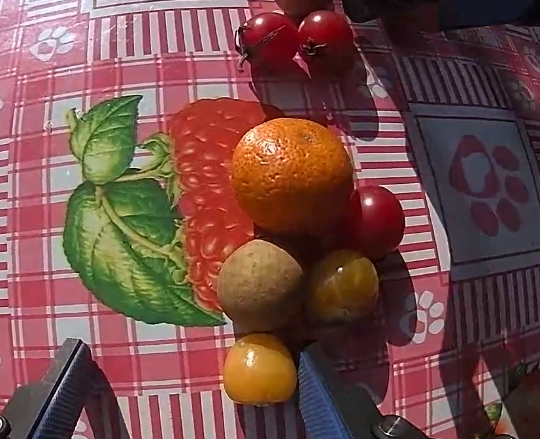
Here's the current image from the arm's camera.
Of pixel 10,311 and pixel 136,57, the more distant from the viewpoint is pixel 136,57.
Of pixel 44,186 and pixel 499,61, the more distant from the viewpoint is pixel 499,61.
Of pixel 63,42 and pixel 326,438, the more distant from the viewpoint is pixel 63,42.
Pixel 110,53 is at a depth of five inches.
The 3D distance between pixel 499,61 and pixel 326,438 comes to eight inches.
